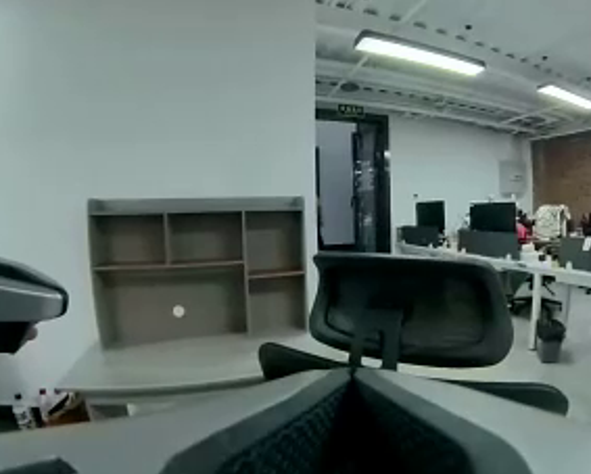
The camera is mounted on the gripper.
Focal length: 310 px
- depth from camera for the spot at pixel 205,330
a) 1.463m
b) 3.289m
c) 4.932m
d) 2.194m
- a)
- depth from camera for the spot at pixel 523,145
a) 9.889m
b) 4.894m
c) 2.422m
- b)
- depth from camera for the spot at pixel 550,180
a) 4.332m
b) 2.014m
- a)
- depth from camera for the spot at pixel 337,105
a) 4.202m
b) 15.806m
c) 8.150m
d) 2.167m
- a)
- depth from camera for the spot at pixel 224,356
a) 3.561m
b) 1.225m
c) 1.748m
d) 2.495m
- b)
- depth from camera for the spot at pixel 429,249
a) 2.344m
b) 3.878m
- b)
